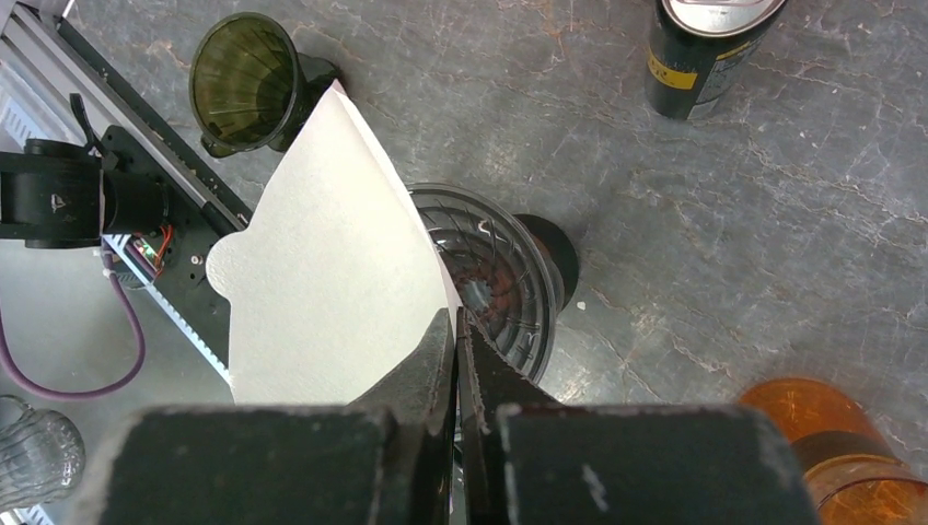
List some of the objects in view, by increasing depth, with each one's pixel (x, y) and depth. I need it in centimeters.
1. black beverage can: [697, 49], 22.3 cm
2. amber glass jar: [853, 476], 22.7 cm
3. green glass cup: [251, 89], 41.2 cm

